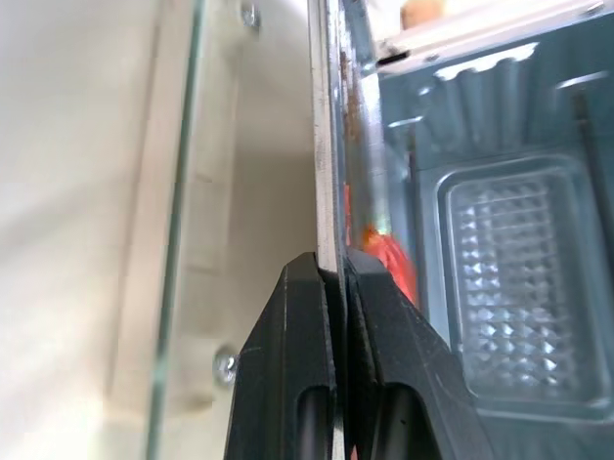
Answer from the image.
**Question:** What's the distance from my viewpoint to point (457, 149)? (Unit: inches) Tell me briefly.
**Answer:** That's 11.6 inches.

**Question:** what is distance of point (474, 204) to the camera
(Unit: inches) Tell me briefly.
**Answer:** Roughly 11.5 inches from the viewpoint.

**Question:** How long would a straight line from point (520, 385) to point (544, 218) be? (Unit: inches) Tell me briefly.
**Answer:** Roughly 4.5 inches in a straight line.

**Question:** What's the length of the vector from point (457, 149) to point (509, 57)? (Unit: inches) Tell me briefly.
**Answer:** Around 3.3 inches.

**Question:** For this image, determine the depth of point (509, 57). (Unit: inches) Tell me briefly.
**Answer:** 8.7 inches from the camera.

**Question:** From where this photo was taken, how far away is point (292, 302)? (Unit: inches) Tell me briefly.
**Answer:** Point (292, 302) sits about 2.7 inches away.

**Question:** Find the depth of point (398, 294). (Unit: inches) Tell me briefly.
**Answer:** That's 2.8 inches.

